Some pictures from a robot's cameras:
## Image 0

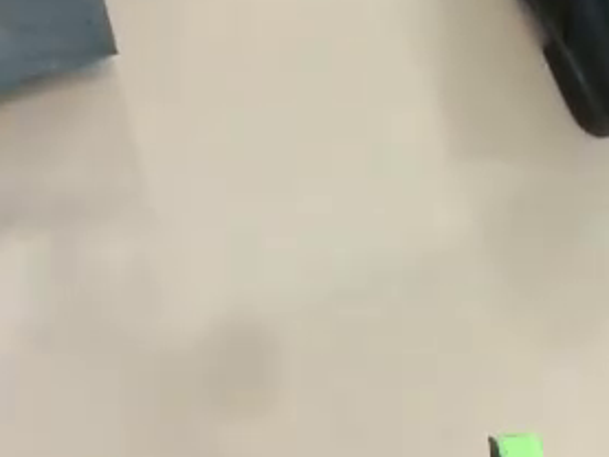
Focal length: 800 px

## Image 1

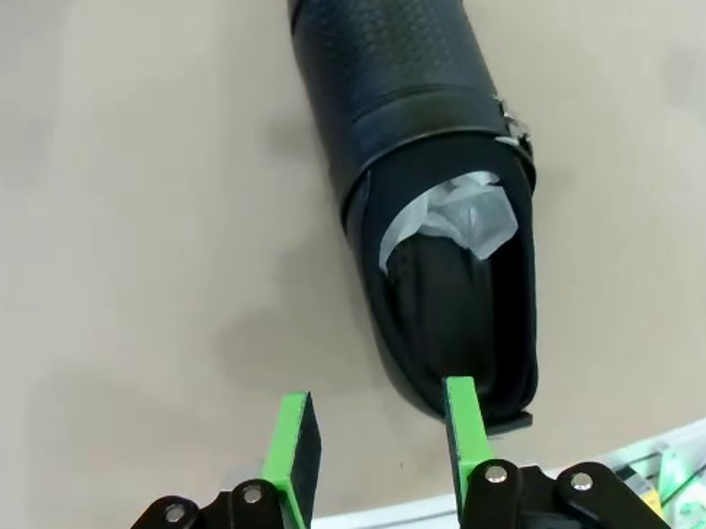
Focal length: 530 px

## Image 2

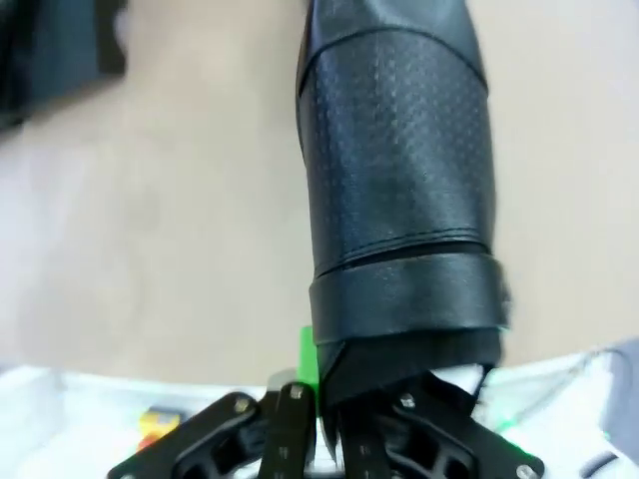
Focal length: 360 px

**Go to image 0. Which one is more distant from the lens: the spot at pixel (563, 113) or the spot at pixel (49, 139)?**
The spot at pixel (563, 113).

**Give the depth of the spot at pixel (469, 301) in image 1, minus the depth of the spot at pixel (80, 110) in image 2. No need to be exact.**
-0.20 m.

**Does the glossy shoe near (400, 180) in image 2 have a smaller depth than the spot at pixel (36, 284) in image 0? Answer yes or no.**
Yes.

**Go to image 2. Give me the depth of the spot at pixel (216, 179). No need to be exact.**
0.38 m.

